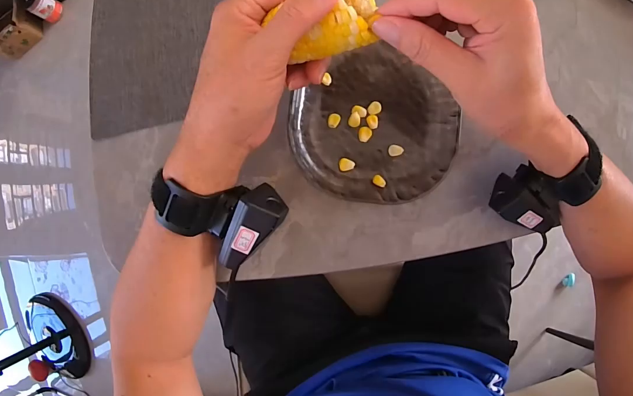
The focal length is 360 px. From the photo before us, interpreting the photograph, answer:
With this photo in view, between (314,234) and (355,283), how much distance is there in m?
0.33

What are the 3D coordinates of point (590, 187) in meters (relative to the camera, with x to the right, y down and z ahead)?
(0.207, 0.000, 0.216)

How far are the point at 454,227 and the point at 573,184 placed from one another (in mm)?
119

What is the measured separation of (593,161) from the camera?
21.0 centimetres

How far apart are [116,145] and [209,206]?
0.17m

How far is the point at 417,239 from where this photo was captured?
1.032 ft

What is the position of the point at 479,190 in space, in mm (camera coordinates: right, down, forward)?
(149, -4, 309)

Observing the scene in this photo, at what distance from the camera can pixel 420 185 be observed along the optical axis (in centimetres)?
29.9

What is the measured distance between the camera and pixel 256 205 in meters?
0.25

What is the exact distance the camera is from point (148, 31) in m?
0.32

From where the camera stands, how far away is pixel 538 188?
24.6 cm

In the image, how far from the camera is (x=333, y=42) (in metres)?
0.21

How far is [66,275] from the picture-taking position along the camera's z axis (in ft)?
9.63

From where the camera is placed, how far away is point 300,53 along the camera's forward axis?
0.724 ft

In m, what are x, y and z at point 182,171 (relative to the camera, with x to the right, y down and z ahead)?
(-0.091, -0.016, 0.232)
